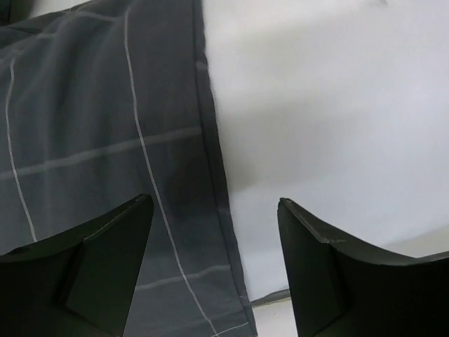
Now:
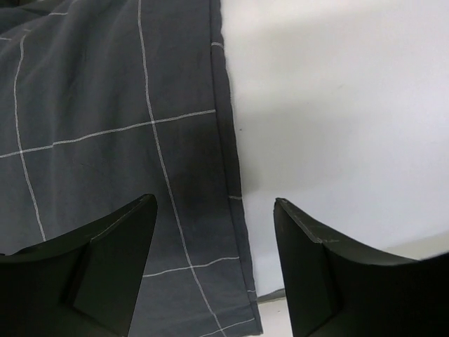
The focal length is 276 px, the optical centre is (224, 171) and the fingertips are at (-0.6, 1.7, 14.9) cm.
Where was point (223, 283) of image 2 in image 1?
[215, 291]
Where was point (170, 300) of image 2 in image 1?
[165, 309]
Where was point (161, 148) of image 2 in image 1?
[150, 164]
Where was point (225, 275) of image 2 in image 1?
[217, 283]
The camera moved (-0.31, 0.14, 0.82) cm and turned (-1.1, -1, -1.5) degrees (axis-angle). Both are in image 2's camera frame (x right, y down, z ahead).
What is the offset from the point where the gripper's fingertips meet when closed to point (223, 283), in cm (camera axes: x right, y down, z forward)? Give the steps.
Same point in image 1: (215, 291)
Lens distortion: small
With the camera's turn undone = (215, 291) rotated by (1.1, 1, 1.5) degrees = (217, 284)
Parallax in x = 217 - 223 = -6 px, too small to triangulate
Estimated depth ~ 18.8 cm
Right of the camera = (x - centre x) * depth / focal length = (223 - 224) * 18.8 / 276 = -0.1 cm
Down from the camera = (y - centre y) * depth / focal length = (283 - 171) * 18.8 / 276 = 7.6 cm
Offset = (right, down, depth) - fingertips = (-0.1, 7.6, 18.8) - (-0.6, 1.7, 14.9) = (0.5, 5.9, 3.9) cm
Between the fingers? no
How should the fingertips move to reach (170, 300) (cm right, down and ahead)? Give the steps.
Same point in image 1: (165, 309)
Lens distortion: small
With the camera's turn undone = (165, 309) rotated by (1.1, 1, 1.5) degrees = (167, 300)
Parallax in x = 167 - 170 = -3 px, too small to triangulate
Estimated depth ~ 19.2 cm
Right of the camera = (x - centre x) * depth / focal length = (170 - 224) * 19.2 / 276 = -3.8 cm
Down from the camera = (y - centre y) * depth / focal length = (300 - 171) * 19.2 / 276 = 9.0 cm
Offset = (right, down, depth) - fingertips = (-3.8, 9.0, 19.2) - (-0.6, 1.7, 14.9) = (-3.2, 7.3, 4.3) cm
Between the fingers? no
